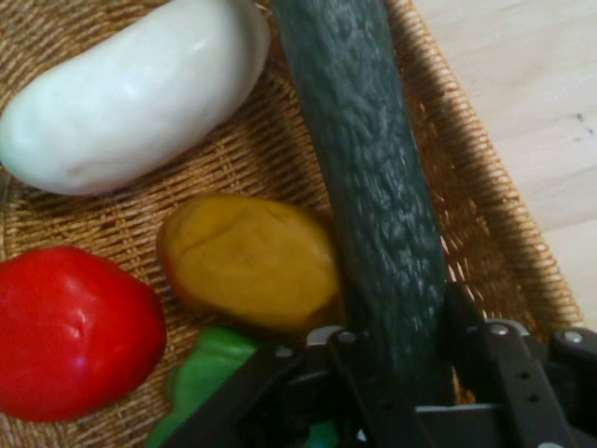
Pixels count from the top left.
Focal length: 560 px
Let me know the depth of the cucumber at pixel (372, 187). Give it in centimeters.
It's roughly 15.9 centimeters from the lens.
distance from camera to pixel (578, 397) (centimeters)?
13.6 centimeters or so.
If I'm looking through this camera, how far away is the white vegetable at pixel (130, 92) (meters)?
0.229 meters or so.
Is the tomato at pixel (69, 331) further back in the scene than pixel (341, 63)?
Yes.
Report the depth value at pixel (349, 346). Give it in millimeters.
That's 129 millimeters.
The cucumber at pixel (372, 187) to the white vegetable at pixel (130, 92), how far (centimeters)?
12.1 centimeters or so.
